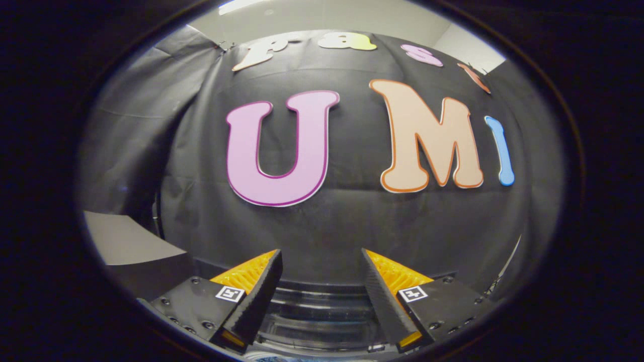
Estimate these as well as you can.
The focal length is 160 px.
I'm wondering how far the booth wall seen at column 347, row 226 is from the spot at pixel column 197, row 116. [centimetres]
60.6 centimetres.
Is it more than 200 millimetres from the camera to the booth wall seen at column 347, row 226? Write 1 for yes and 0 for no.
1
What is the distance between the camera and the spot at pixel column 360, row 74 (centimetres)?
31.8 centimetres.
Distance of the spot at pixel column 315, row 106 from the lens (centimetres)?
31.6 centimetres.
